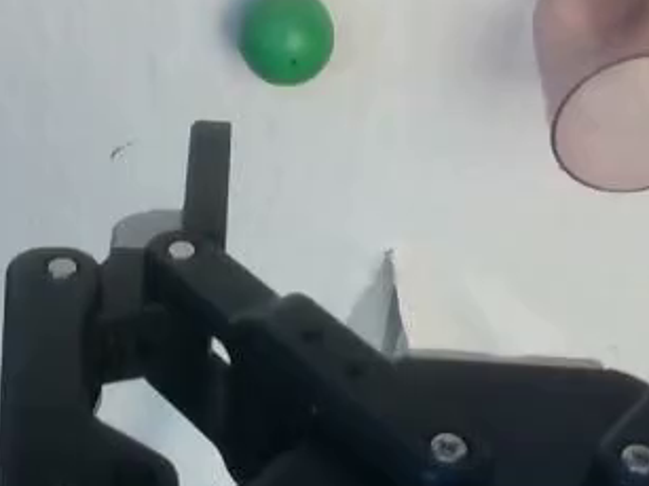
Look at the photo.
What's the range from the camera to the surface at (17, 220)?
(a) 69 centimetres
(b) 101 centimetres
(c) 47 centimetres
(d) 148 centimetres
(a) 69 centimetres
How far is the surface at (472, 167) away from the surface at (554, 191)?
(a) 8 centimetres
(b) 2 centimetres
(c) 5 centimetres
(d) 3 centimetres
(c) 5 centimetres
i need the depth for the surface at (554, 191)
(a) 68 centimetres
(b) 108 centimetres
(a) 68 centimetres
Tell me the distance from the camera to the surface at (476, 20).
(a) 24 centimetres
(b) 38 centimetres
(c) 15 centimetres
(d) 61 centimetres
(d) 61 centimetres
The surface at (457, 189) closer than 90 centimetres to the lens?
(a) Yes
(b) No
(a) Yes
what depth is the surface at (371, 136) at
(a) 421 centimetres
(b) 121 centimetres
(c) 226 centimetres
(d) 65 centimetres
(d) 65 centimetres
Need depth of the surface at (472, 167) from the camera.
(a) 67 centimetres
(b) 26 centimetres
(c) 42 centimetres
(a) 67 centimetres
How much distance separates the camera from the surface at (39, 132)?
(a) 288 centimetres
(b) 606 centimetres
(c) 65 centimetres
(d) 137 centimetres
(c) 65 centimetres
